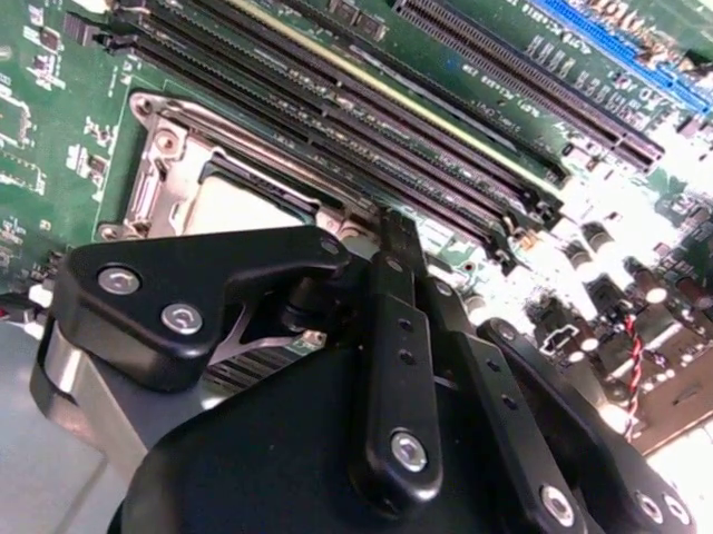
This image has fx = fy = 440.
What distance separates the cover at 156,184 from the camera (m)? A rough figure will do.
Looks like 0.15 meters.
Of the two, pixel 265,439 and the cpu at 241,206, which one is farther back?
The cpu at 241,206 is the more distant one.
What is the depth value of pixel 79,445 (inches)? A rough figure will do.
The camera is 7 inches from pixel 79,445.
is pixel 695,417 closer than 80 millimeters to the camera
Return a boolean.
False
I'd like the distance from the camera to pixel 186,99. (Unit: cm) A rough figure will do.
Roughly 14 centimeters from the viewpoint.
